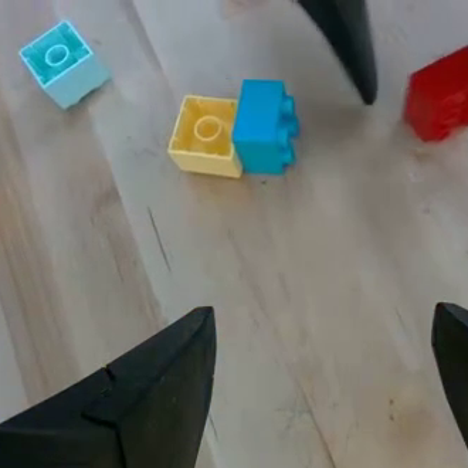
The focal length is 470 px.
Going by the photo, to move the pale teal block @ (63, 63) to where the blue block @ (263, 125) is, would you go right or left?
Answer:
right
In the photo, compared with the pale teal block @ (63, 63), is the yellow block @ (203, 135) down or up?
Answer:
down
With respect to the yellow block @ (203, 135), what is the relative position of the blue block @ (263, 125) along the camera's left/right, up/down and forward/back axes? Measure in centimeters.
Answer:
2.9 cm to the right, then 0.0 cm up, then 1.5 cm back
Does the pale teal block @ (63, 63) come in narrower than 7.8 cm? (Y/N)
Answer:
Y
